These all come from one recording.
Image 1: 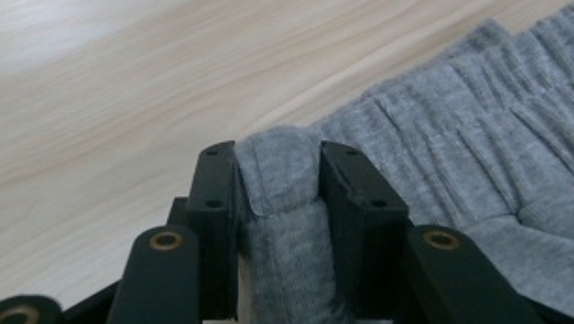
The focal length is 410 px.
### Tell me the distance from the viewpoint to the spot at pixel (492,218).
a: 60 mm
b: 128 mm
b

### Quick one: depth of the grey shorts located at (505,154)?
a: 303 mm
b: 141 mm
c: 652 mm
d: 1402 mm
b

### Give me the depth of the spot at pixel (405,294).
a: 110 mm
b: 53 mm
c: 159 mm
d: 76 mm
d

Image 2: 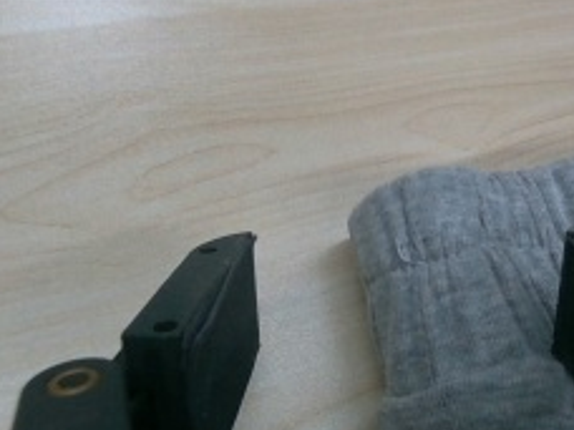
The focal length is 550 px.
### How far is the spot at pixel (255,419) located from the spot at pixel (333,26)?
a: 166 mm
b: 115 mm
b

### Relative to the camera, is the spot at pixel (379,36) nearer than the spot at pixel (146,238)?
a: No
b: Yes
a

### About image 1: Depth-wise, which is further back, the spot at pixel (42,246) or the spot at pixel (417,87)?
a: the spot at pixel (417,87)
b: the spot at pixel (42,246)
a

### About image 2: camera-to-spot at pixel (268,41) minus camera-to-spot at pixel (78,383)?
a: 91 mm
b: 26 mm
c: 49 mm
a

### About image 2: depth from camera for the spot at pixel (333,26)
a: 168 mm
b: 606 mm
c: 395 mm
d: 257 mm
a

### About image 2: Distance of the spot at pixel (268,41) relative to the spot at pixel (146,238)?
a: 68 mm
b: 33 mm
a

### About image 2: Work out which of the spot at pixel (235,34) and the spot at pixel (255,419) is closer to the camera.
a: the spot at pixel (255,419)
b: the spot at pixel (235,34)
a

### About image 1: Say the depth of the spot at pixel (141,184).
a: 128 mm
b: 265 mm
a

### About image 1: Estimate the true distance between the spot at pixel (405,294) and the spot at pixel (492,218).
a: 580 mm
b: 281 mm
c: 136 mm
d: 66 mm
d

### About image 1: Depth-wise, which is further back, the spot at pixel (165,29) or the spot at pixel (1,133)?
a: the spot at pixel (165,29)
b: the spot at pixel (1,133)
a

